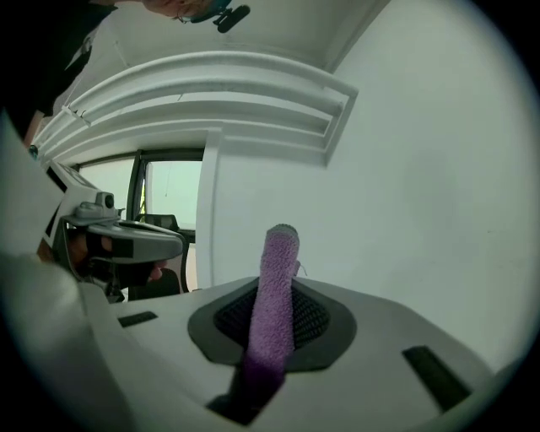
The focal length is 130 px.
Camera distance of pixel [233, 278]? Answer: 35.8 inches
What's the distance to pixel [234, 312] from the camera position? Answer: 2.5 inches
What distance separates pixel [234, 312] from pixel [368, 176]? Answer: 33.1 inches
Measure the straight-line distance from pixel [233, 278] to pixel [242, 137]. Answer: 44.2 inches
How far away does pixel [368, 176] sit from the point where this was shot? Answer: 24.4 inches
In the actual world, pixel [260, 231] is how far from pixel [197, 159]? Answer: 35.0 inches
What distance is pixel [260, 231] from the camera at? Answer: 37.6 inches
At what distance from the camera does pixel [197, 159] appear? Answer: 40.2 inches
